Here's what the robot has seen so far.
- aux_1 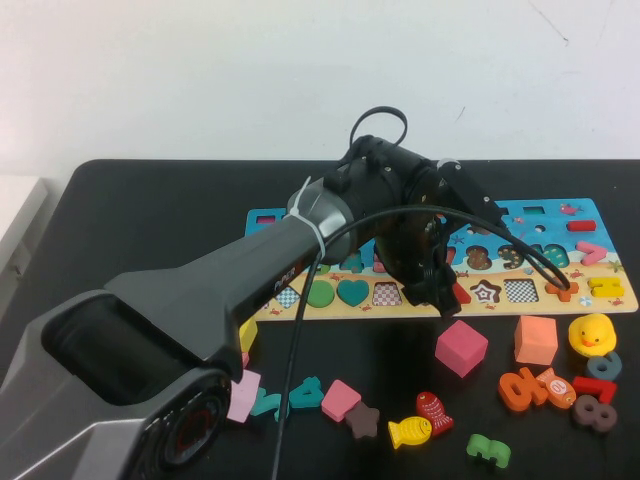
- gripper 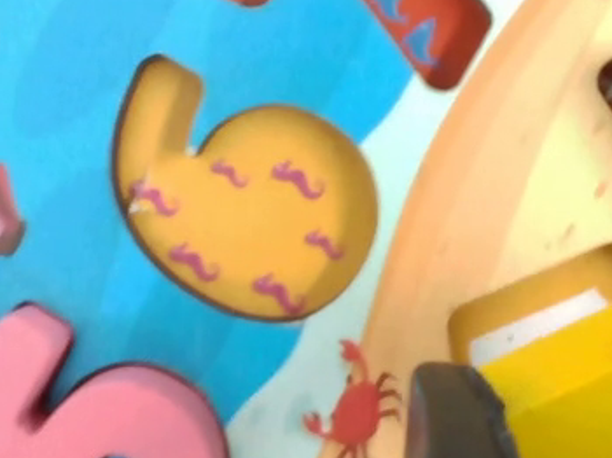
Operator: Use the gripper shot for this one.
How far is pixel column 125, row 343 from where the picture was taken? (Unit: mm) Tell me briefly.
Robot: From where the picture was taken, pixel column 125, row 343 is about 129 mm away.
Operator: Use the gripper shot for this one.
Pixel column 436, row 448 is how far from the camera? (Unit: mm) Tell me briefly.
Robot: Measured from the camera, pixel column 436, row 448 is 95 mm away.
